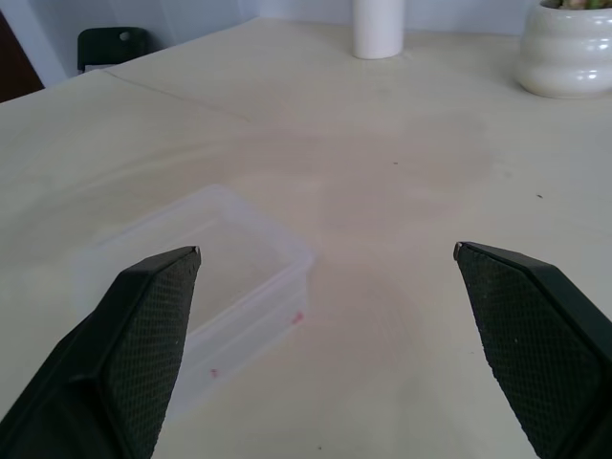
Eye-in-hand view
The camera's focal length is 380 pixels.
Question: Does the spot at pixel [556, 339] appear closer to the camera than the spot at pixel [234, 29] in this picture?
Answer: Yes.

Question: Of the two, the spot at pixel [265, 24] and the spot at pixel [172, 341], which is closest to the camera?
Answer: The spot at pixel [172, 341].

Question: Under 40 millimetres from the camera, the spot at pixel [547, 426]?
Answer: No.

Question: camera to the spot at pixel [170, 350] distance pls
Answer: 81 millimetres.

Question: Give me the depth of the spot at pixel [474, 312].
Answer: 94 millimetres.

